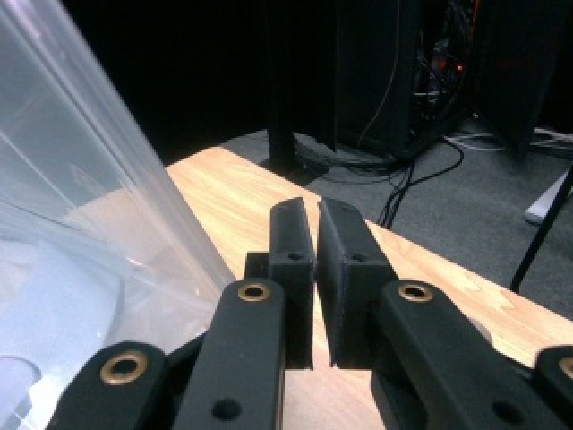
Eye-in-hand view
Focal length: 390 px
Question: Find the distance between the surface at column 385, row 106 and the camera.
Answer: About 1.50 m.

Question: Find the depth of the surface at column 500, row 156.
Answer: About 1.74 m.

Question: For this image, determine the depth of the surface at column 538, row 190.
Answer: About 1.52 m.

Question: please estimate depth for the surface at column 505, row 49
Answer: About 1.53 m.

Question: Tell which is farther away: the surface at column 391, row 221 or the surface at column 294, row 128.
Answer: The surface at column 294, row 128.

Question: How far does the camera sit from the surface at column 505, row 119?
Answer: About 1.61 m.

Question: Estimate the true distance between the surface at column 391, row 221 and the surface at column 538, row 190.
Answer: About 0.59 m.

